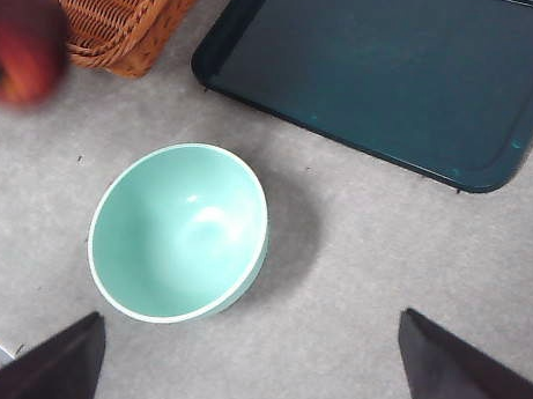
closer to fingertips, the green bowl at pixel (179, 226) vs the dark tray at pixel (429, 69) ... The green bowl.
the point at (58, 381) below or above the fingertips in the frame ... Below.
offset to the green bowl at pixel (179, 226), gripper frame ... Left: 2.1 inches, down: 3.3 inches and forward: 9.7 inches.
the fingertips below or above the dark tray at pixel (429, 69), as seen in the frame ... Below.
